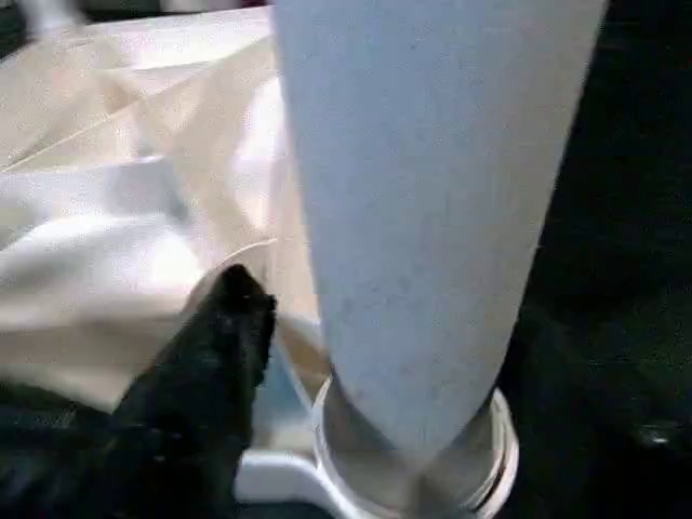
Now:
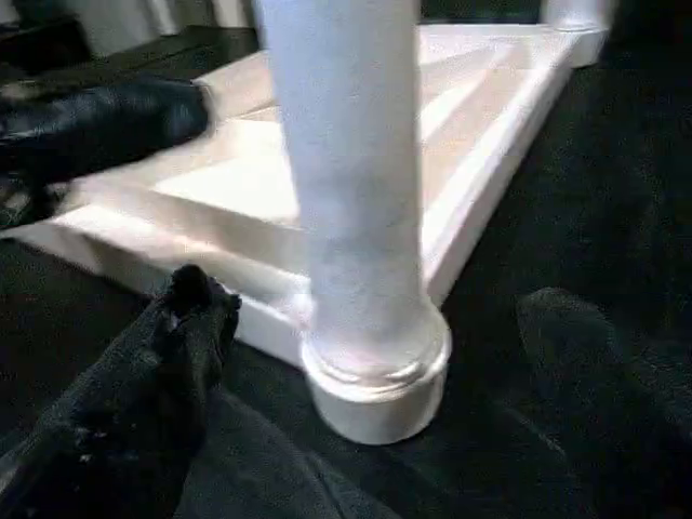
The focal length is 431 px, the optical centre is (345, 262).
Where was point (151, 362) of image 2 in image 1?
on the gripper
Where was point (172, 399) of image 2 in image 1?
on the gripper
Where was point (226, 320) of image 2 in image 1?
on the gripper
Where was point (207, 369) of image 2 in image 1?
on the gripper
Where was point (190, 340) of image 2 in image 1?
on the gripper
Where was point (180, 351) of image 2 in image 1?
on the gripper
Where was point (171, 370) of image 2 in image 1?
on the gripper
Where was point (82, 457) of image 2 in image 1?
on the gripper
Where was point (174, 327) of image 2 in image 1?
on the gripper
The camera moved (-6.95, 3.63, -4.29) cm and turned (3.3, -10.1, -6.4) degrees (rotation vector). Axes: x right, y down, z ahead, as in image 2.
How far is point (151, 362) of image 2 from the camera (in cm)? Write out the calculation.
In image 1: it moves with the camera, so can't triangulate
Estimated depth ≈ 6.6 cm
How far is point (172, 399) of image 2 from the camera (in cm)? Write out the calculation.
In image 1: it moves with the camera, so can't triangulate
Estimated depth ≈ 6.8 cm
